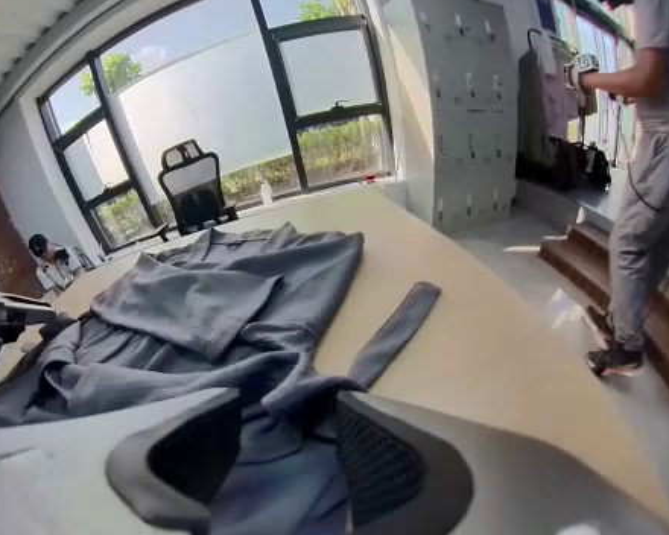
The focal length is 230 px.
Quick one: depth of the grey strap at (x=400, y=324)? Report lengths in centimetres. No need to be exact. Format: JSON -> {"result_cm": 21}
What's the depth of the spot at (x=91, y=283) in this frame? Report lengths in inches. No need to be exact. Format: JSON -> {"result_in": 17}
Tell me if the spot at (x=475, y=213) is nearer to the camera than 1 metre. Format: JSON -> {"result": false}
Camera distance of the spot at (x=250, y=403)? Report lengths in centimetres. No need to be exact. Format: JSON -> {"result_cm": 15}
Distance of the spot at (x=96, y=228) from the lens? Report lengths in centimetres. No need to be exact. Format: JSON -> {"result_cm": 182}
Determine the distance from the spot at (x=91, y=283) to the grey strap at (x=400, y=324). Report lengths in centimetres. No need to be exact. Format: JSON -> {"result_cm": 76}
